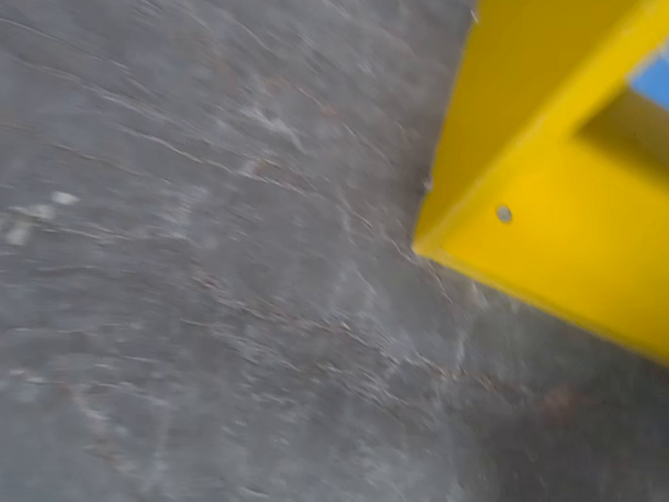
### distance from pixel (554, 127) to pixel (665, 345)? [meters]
~0.182 m

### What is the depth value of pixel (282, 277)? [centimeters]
~22.4 cm

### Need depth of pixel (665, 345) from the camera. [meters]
~0.250 m

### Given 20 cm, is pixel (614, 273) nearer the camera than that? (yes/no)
no

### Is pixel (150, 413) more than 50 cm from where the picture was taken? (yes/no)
no

